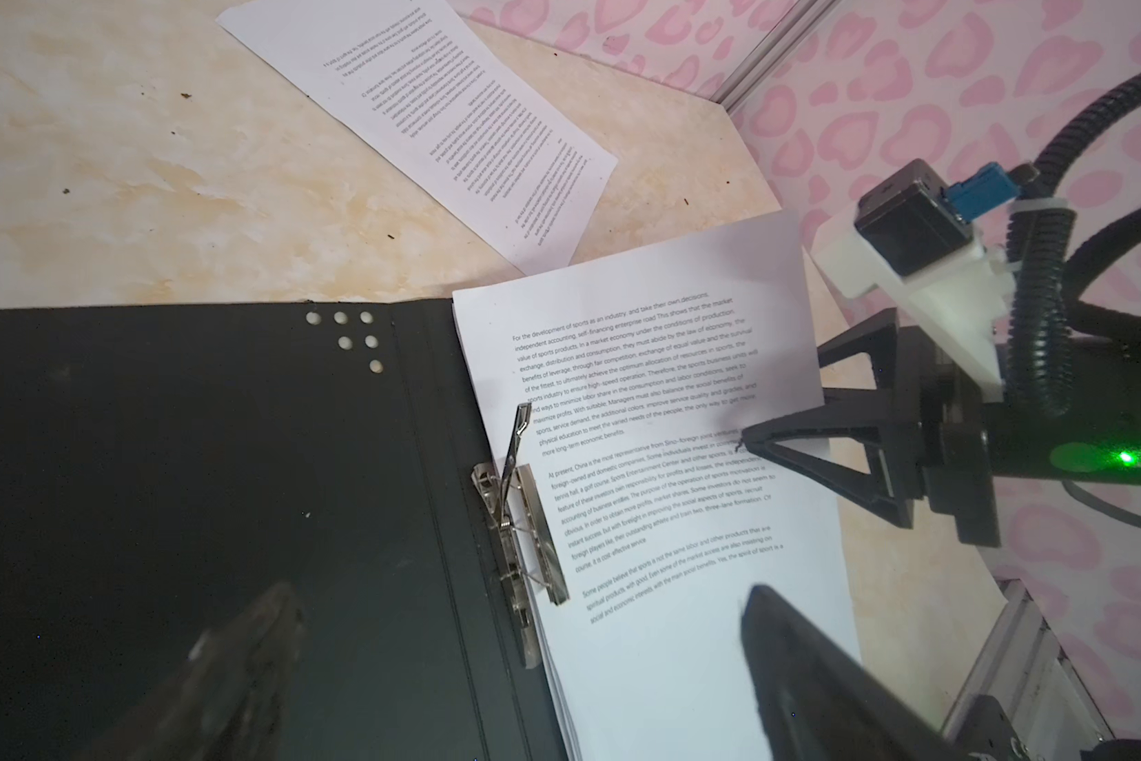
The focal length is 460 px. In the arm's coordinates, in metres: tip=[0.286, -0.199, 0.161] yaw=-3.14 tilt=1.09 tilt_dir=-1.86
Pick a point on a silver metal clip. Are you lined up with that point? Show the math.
Silver metal clip: pixel (517, 506)
Spot straight below the gripper: (349, 635)
Offset right in the picture ≈ 0.076 m
Offset up in the picture ≈ 0.058 m
Picture right, in the arm's axes = (cos(yaw), sin(yaw)) = (cos(-3.14), sin(-3.14)) = (-1.000, -0.002)
Picture up, in the arm's axes = (-sin(yaw), cos(yaw)) = (0.002, -1.000)
Move = offset right × picture right + offset up × picture up = 0.076 × (-1.000, -0.002) + 0.058 × (0.002, -1.000) = (-0.076, -0.058) m
Goal = tip + move = (0.286, -0.199) + (-0.076, -0.058) = (0.210, -0.257) m
Length of the move = √((-0.076)² + (-0.058)²) = 0.096 m
Lined up (within 0.02 m)? 0.096 ≥ 0.02, so no
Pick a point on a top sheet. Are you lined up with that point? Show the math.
Top sheet: pixel (659, 305)
Spot straight below the gripper: (349, 635)
Offset right in the picture ≈ 0.142 m
Offset up in the picture ≈ 0.167 m
Picture right, in the arm's axes = (cos(yaw), sin(yaw)) = (cos(-3.14), sin(-3.14)) = (-1.000, -0.002)
Picture up, in the arm's axes = (-sin(yaw), cos(yaw)) = (0.002, -1.000)
Move = offset right × picture right + offset up × picture up = 0.142 × (-1.000, -0.002) + 0.167 × (0.002, -1.000) = (-0.142, -0.167) m
Goal = tip + move = (0.286, -0.199) + (-0.142, -0.167) = (0.144, -0.366) m
Length of the move = √((-0.142)² + (-0.167)²) = 0.219 m
Lined up (within 0.02 m)? 0.219 ≥ 0.02, so no
